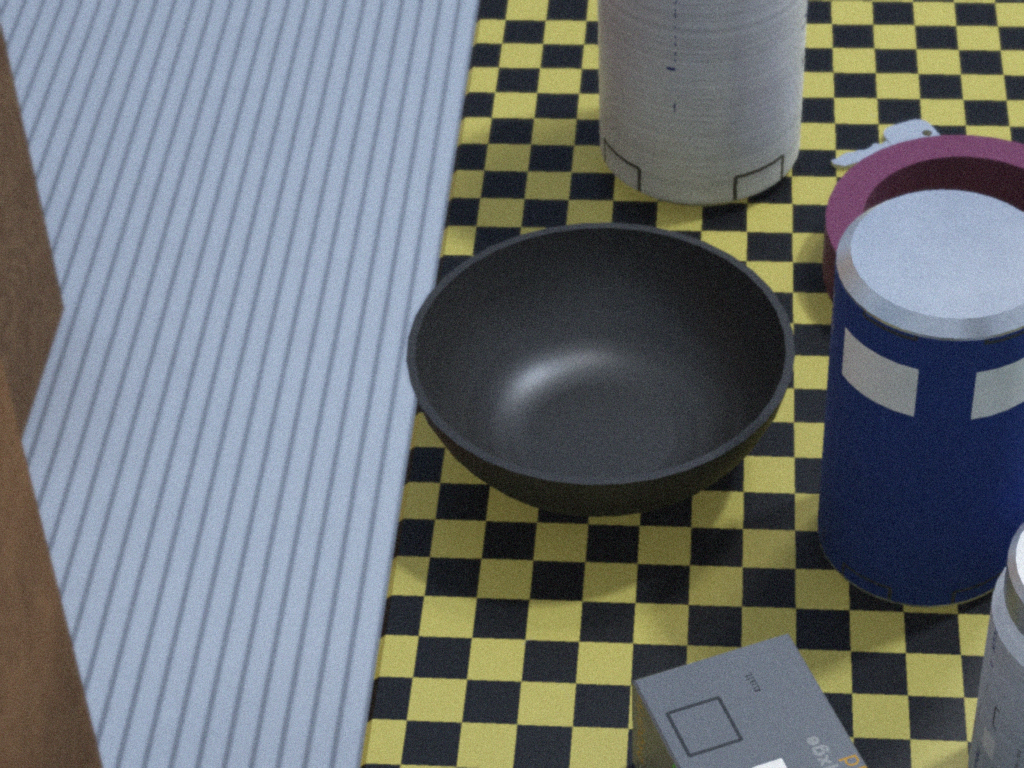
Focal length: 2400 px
the can at 925,399 → pixel 179,80 length (centimeters): 194.2
depth reading for the can at 925,399 (centimeters): 69.5
3D dist pixel 943,452 to the bowl at 600,366 (centimeters): 16.6
direct distance pixel 264,41–pixel 384,369 (centimeters): 54.8
the bowl at 600,366 depth from viewpoint (centimeters): 84.0
